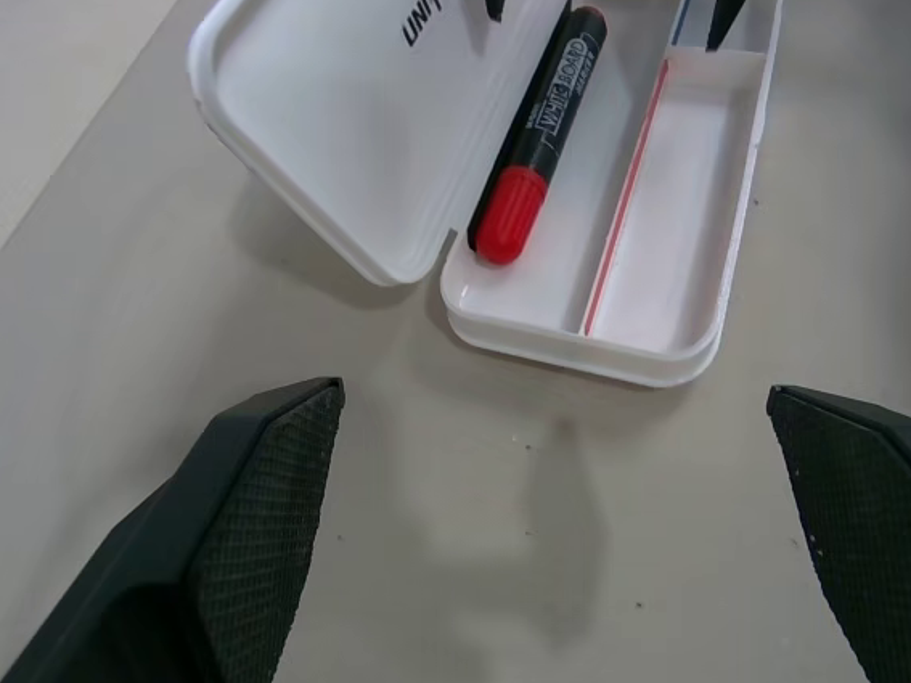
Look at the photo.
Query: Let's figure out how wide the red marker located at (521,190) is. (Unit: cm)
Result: 1.6
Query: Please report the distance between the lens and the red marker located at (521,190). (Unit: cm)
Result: 21.1
